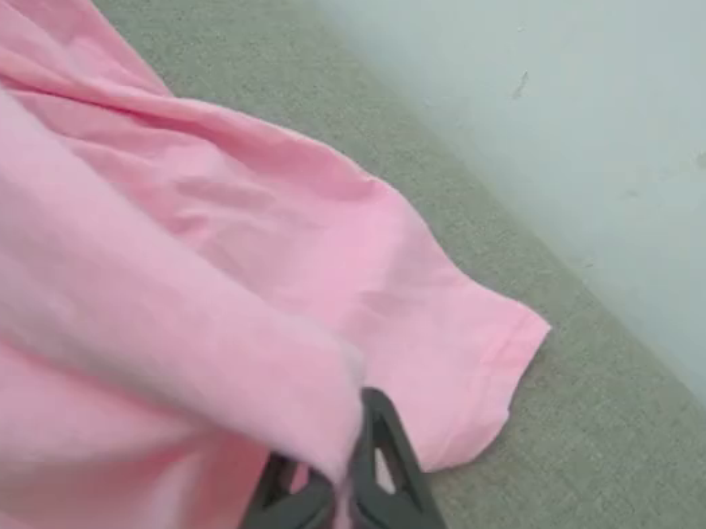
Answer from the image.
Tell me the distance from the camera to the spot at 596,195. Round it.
18 in
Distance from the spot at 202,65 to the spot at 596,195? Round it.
10 in
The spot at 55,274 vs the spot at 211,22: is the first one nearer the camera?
Yep
